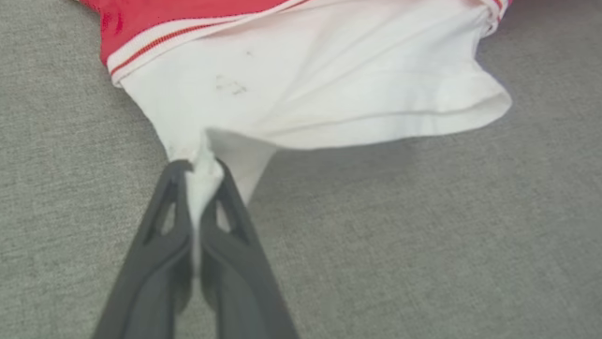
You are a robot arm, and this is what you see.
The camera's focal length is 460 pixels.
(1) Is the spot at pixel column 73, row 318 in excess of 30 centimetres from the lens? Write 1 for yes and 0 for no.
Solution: 0
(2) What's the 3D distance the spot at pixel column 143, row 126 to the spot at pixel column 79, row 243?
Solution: ~5.6 centimetres
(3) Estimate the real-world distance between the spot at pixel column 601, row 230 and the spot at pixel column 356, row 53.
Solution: Best guess: 13.7 centimetres.
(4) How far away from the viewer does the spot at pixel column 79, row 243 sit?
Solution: 15.9 centimetres, roughly.
